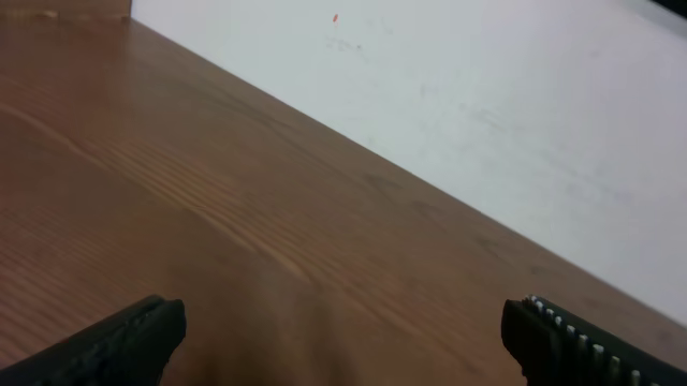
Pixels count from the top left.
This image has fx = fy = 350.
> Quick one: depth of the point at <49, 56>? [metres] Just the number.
0.422
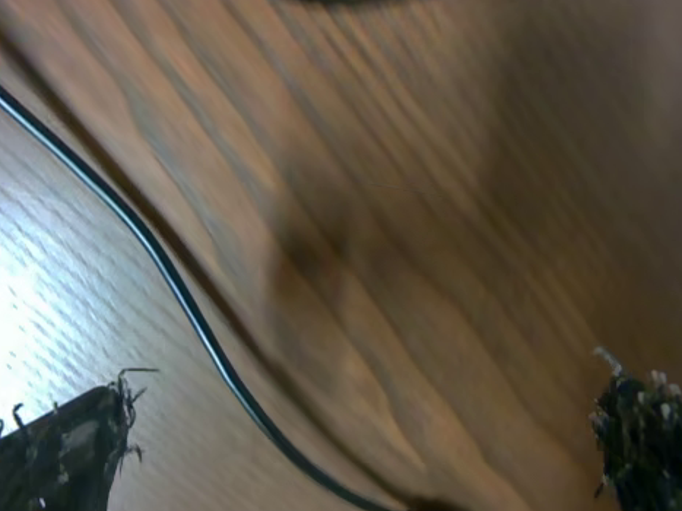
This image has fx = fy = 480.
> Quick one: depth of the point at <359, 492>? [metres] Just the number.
0.183
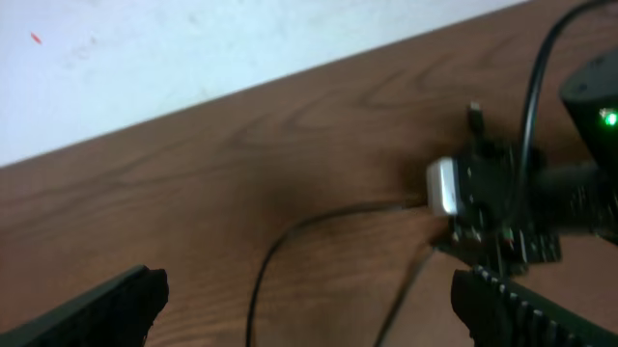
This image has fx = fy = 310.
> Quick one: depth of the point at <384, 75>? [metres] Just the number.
0.497
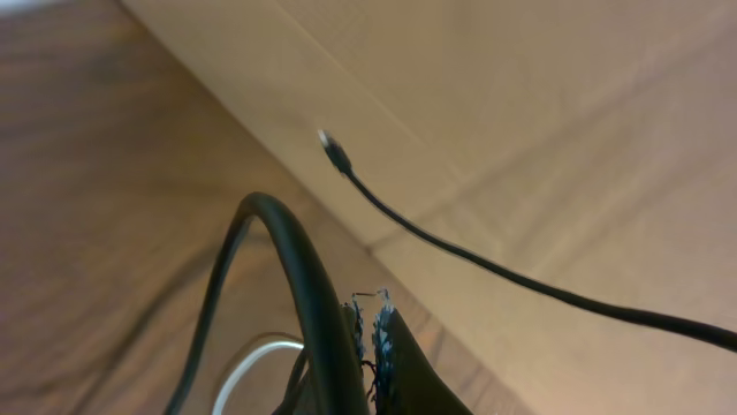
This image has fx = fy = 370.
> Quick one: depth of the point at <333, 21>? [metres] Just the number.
0.266
